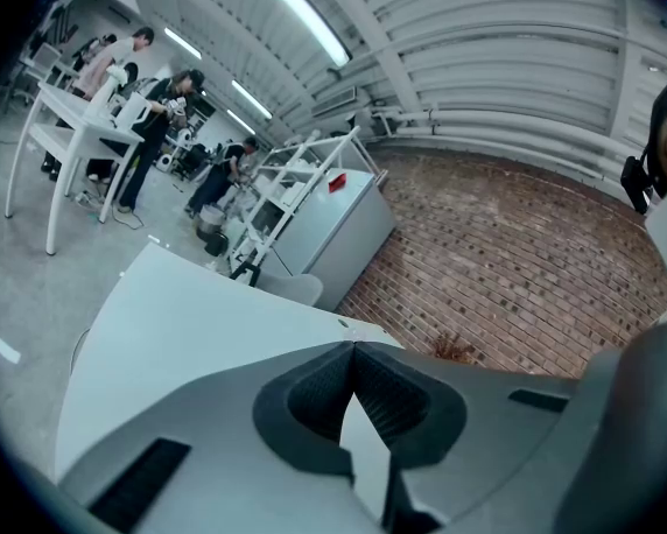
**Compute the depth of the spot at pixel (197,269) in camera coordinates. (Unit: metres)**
0.42

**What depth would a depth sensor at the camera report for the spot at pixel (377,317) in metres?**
1.32

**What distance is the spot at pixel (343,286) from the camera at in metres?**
1.44

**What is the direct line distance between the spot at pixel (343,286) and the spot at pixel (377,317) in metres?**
0.37

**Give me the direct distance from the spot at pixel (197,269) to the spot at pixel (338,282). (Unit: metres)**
1.05

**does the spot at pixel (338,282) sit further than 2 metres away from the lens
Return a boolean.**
false

